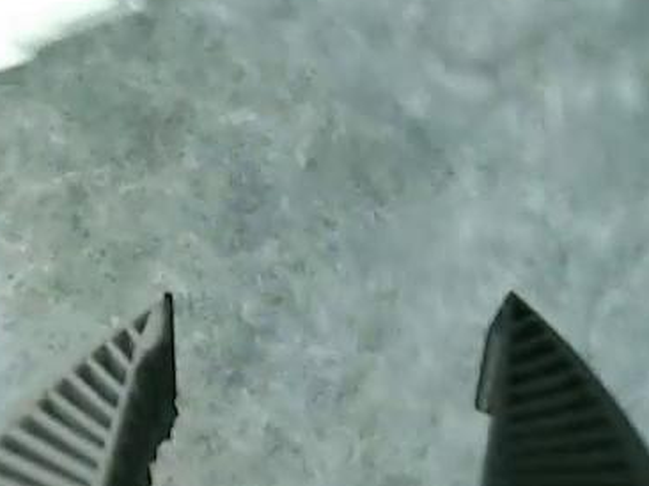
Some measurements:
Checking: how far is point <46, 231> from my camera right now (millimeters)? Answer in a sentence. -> The camera is separated from point <46, 231> by 172 millimeters.
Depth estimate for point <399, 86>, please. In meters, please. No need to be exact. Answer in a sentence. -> Point <399, 86> appears at a camera distance of 0.16 meters.
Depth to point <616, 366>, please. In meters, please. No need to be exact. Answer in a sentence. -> Along the camera's viewing axis, point <616, 366> is 0.16 meters out.
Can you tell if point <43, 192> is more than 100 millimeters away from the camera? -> Yes
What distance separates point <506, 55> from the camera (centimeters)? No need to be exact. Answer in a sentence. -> Along the camera's viewing axis, point <506, 55> is 15 centimeters out.
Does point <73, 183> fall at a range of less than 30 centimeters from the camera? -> Yes
